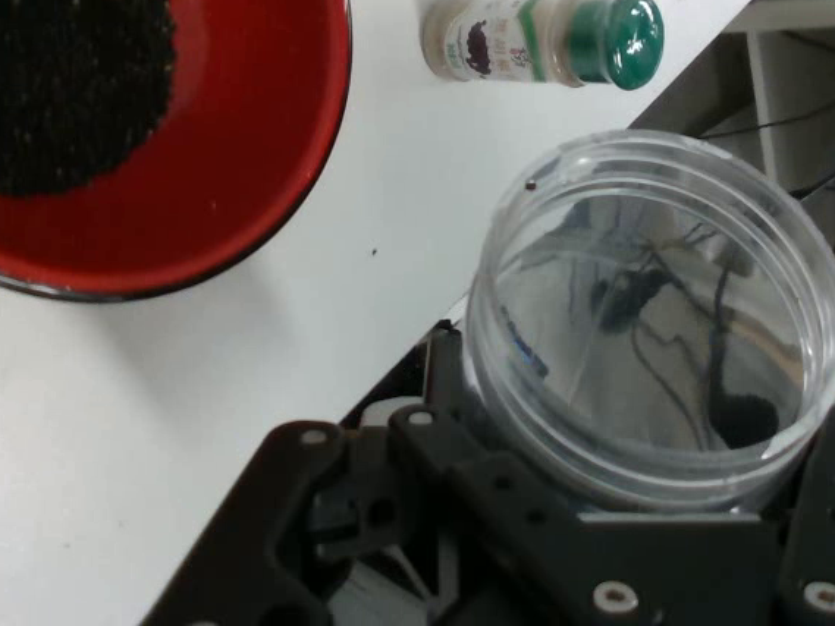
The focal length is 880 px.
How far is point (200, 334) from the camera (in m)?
0.34
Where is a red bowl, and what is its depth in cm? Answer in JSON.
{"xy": [220, 178], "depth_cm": 29.7}
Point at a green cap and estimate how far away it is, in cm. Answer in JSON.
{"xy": [615, 32], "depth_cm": 33.1}
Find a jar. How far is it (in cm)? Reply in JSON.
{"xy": [575, 38], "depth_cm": 34.3}
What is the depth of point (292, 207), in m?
0.29
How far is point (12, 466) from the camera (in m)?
0.30
